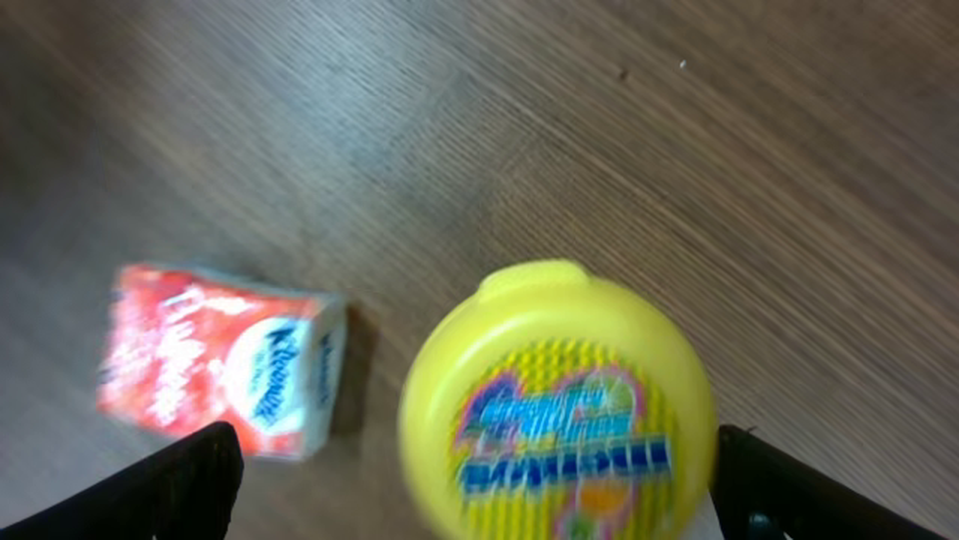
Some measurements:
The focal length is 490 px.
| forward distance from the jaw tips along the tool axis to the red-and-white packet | 4.9 centimeters |
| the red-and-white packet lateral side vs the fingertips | left |
